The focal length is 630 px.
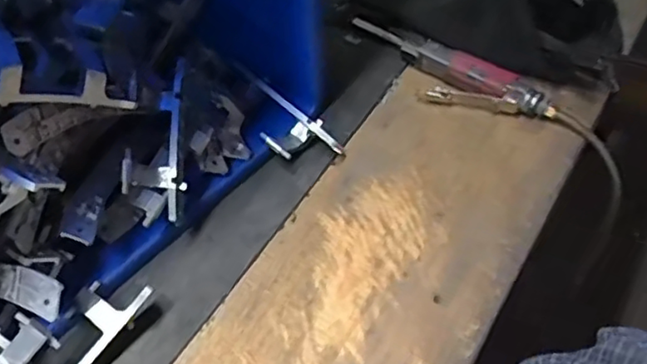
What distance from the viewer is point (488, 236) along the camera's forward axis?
0.566 metres

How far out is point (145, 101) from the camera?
0.550 meters

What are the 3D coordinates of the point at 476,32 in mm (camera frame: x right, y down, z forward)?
(166, -164, 715)

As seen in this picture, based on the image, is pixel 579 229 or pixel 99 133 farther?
pixel 579 229

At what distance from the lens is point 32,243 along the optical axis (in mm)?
464

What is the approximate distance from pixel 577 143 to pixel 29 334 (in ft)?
1.708

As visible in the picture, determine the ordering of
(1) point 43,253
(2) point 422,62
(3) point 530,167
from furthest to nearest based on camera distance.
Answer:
(2) point 422,62 > (3) point 530,167 > (1) point 43,253

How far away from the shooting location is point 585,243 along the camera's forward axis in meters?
0.717

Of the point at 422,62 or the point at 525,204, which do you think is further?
the point at 422,62

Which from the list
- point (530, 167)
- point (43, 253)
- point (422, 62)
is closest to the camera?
point (43, 253)

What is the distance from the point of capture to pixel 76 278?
508 mm

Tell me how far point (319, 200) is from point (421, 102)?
0.533 feet

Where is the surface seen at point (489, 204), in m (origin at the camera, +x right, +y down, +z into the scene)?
(0.147, 0.020, 0.588)

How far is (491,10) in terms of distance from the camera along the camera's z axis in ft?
2.303

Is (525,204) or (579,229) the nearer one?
(525,204)

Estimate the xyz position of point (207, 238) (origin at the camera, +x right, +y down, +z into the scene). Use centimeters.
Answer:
(-10.8, 5.2, 57.7)

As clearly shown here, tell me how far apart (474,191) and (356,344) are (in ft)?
0.610

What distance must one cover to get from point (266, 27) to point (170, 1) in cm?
10.8

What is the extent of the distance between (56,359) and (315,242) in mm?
239

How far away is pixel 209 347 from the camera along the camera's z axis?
51.0 centimetres

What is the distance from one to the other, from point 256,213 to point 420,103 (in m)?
0.214

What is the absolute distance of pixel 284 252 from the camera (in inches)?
22.23

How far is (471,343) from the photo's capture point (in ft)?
1.671
